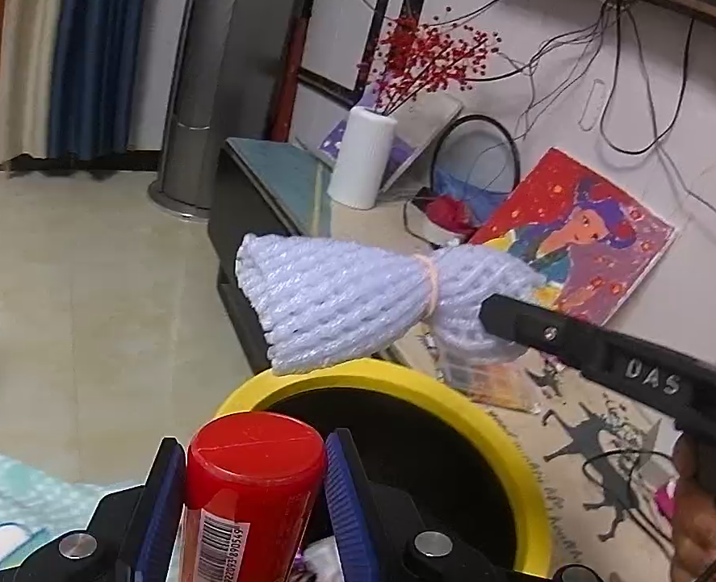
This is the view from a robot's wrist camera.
Which is closest to the camera between the point at [412, 245] and the point at [619, 382]? Return JSON. Answer: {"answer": "point at [619, 382]"}
Which is closest to the camera between the point at [64, 320] and the point at [320, 110]? Return JSON. Answer: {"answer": "point at [64, 320]"}
I'd like the distance from the camera to the point at [65, 24]. Give it in cm. Return JSON. Answer: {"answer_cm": 133}
